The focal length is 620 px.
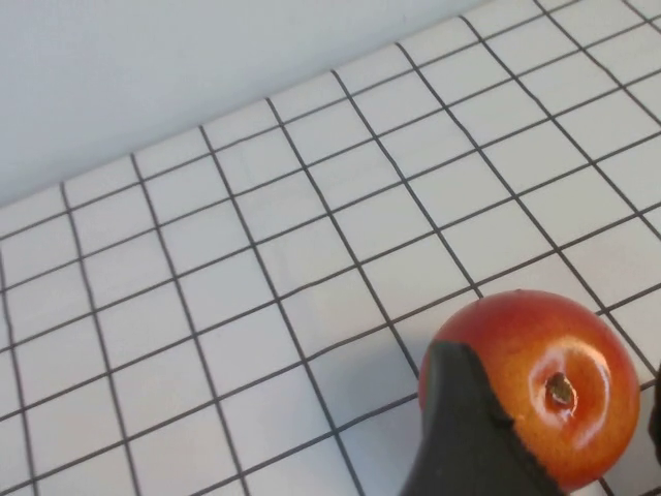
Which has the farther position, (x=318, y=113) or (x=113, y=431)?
(x=318, y=113)

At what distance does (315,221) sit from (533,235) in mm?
121

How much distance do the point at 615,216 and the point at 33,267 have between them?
0.334 meters

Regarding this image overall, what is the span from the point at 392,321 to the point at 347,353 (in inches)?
1.15

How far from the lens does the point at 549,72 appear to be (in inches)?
15.13

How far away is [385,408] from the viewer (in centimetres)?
30.2

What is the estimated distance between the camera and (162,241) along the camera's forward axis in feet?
1.238

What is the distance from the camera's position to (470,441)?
8.0cm

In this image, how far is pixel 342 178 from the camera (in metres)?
0.375

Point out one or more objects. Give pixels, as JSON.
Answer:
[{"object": "apple", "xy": [537, 382]}]

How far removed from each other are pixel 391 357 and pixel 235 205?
138 millimetres

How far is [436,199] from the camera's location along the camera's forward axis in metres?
0.349

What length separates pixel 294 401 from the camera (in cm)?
31.2

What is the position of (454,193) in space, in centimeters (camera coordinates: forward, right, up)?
(34.9, 7.2, 3.5)

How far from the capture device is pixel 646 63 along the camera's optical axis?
374 mm

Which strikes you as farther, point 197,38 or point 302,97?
point 302,97

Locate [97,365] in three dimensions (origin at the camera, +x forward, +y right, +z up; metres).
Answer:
(0.340, -0.124, -0.059)

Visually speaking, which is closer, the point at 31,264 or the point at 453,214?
the point at 453,214
